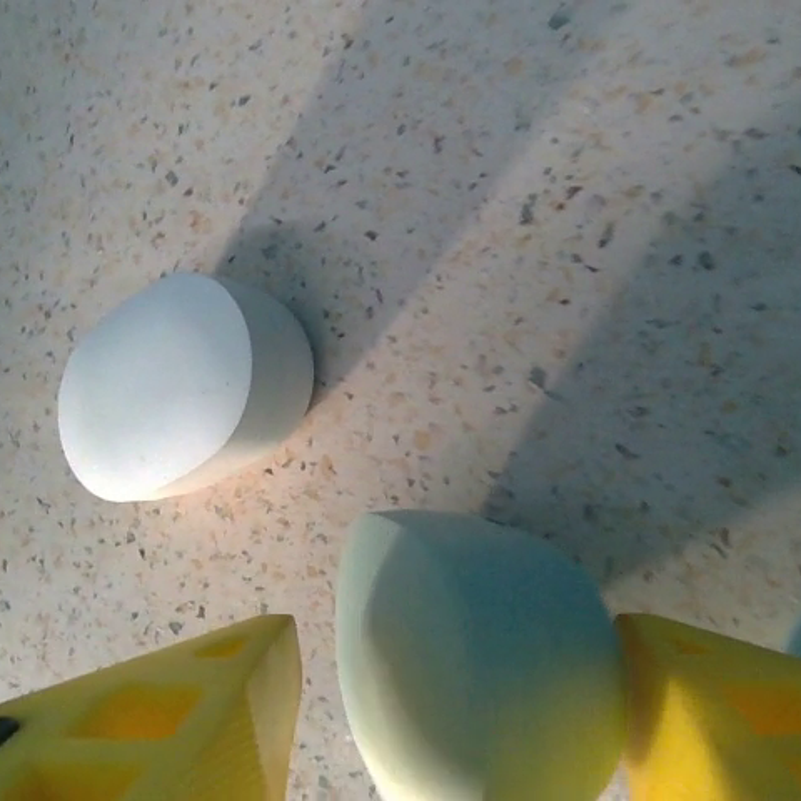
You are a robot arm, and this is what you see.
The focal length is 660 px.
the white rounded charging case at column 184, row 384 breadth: 1.6 in
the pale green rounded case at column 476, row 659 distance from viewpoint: 3.1 in
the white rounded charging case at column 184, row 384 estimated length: 2.3 in
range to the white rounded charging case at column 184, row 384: 4.9 in
